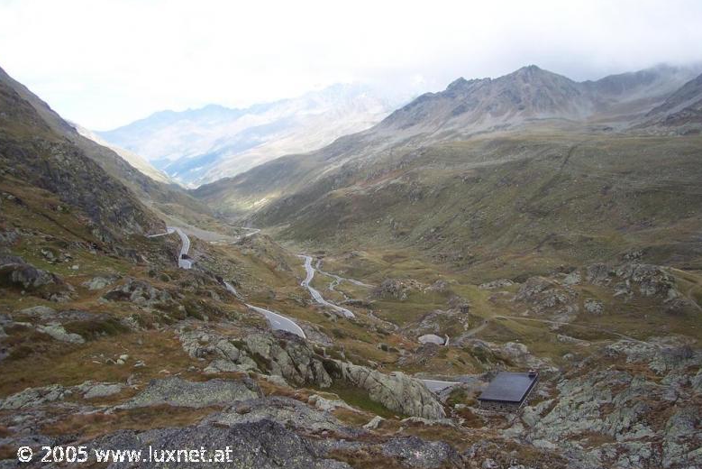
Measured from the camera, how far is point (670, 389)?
45470 millimetres

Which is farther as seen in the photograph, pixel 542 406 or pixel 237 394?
pixel 542 406

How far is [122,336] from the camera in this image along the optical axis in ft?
194

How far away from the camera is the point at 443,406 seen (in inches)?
2792

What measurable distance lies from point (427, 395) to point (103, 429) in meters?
43.4

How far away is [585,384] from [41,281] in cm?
7473

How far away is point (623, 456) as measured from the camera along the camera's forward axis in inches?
1389

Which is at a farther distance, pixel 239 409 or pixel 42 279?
pixel 42 279

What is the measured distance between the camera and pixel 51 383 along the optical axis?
4412cm

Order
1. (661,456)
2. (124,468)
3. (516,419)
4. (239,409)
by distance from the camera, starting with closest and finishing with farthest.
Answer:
(124,468) < (661,456) < (239,409) < (516,419)

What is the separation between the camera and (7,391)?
1634 inches

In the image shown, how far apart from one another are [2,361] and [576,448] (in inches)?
2124

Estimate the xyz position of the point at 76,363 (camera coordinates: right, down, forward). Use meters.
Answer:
(-29.27, 13.79, 49.09)

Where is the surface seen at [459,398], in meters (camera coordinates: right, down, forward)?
(18.15, 27.48, 77.15)

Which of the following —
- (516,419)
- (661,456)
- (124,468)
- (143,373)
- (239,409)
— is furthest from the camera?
(516,419)

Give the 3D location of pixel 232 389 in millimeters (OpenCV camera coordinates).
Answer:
(-11654, 15155, 45097)

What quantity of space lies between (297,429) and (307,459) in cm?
805

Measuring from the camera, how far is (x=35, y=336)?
50.9 m

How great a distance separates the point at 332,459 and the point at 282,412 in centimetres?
1058

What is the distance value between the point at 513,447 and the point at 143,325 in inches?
2008

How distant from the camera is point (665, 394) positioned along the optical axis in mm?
44130

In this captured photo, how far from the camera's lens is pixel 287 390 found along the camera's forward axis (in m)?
49.6

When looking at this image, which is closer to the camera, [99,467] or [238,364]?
[99,467]
